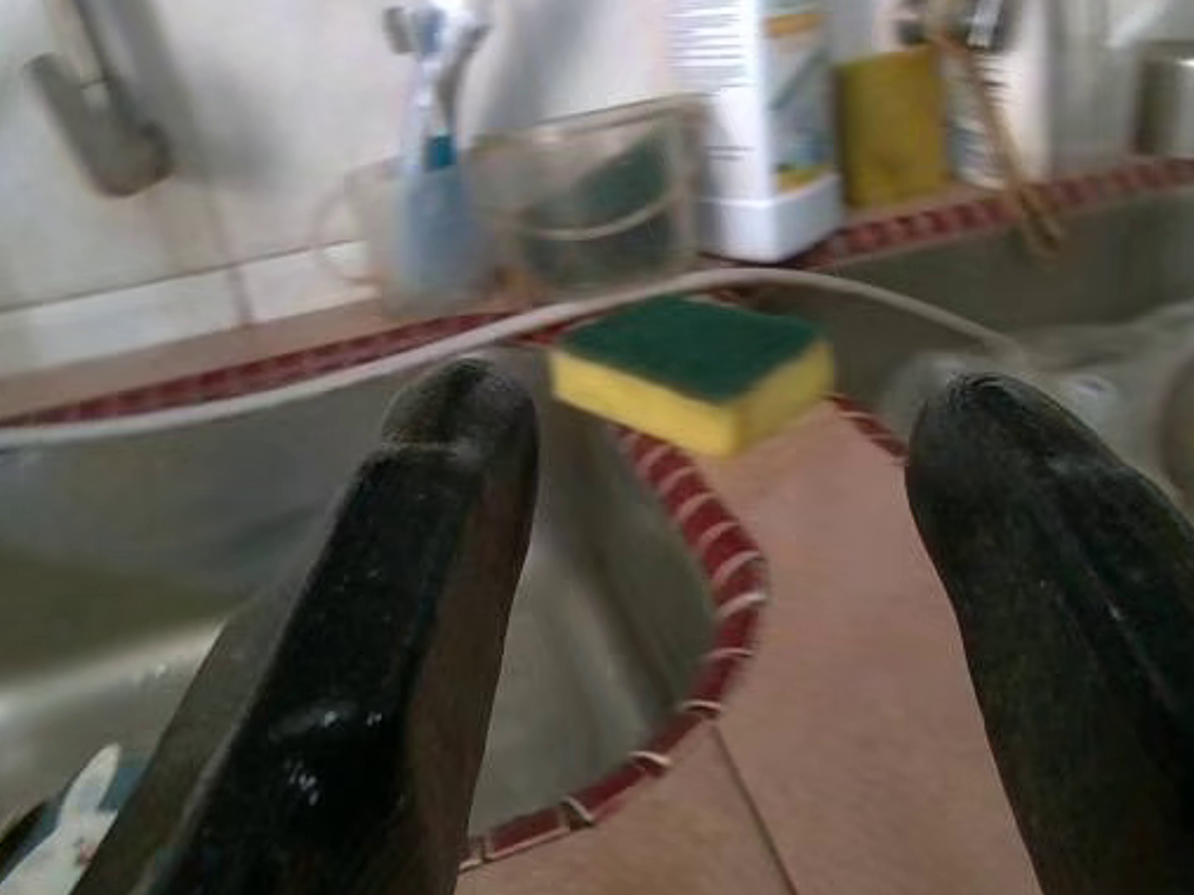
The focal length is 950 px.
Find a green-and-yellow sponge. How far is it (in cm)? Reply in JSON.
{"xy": [695, 375], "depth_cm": 36.0}
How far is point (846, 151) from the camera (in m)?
0.600
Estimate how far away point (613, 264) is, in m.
0.477
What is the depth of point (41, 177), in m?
0.494
